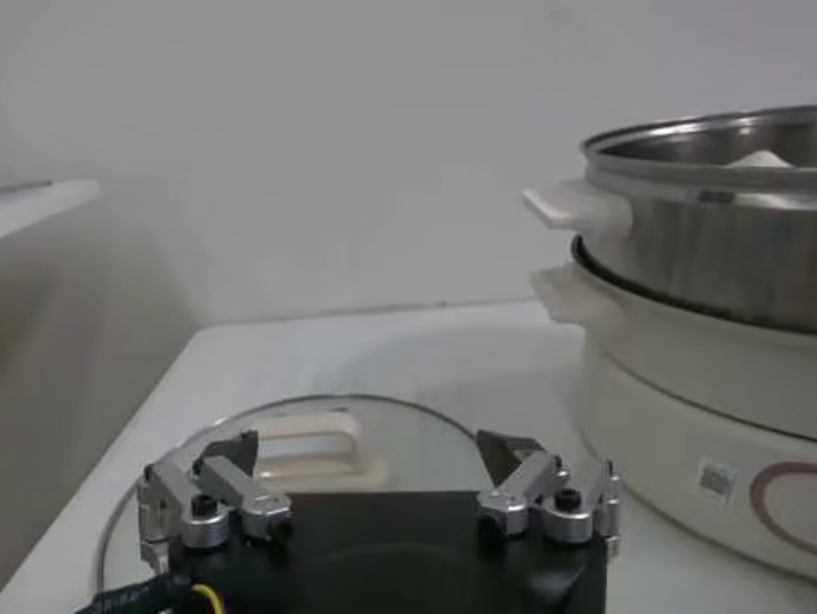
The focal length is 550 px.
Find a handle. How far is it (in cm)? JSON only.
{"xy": [577, 207], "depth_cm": 31.6}
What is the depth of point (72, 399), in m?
0.791
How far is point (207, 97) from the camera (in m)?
0.625
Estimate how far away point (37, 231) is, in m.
0.697
